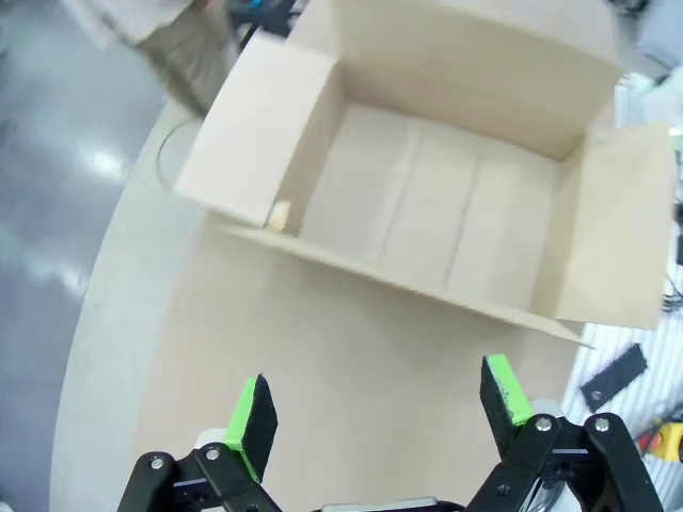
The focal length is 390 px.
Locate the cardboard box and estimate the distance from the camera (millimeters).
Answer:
(268, 128), 447 millimeters

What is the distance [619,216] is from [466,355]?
0.859 ft

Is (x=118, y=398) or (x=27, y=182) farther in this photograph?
(x=27, y=182)

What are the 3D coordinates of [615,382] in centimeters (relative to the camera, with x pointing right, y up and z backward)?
(49.9, -22.0, -55.3)

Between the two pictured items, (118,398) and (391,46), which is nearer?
(391,46)

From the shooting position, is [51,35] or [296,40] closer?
[296,40]

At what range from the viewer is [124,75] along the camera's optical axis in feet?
5.915

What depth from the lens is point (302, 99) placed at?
0.454m

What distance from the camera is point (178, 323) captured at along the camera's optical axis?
0.547 metres

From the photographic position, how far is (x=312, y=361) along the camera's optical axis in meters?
0.511

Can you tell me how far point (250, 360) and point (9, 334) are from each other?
2.122m

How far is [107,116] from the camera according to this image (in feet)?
5.761

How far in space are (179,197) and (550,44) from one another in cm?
156.1

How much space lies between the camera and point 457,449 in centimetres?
46.2

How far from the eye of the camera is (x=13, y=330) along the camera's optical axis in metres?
1.618

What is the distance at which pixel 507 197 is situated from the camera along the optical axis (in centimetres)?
50.8

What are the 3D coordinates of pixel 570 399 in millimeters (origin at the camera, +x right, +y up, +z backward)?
(412, -248, -578)

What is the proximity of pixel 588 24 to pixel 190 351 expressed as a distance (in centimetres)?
91.9
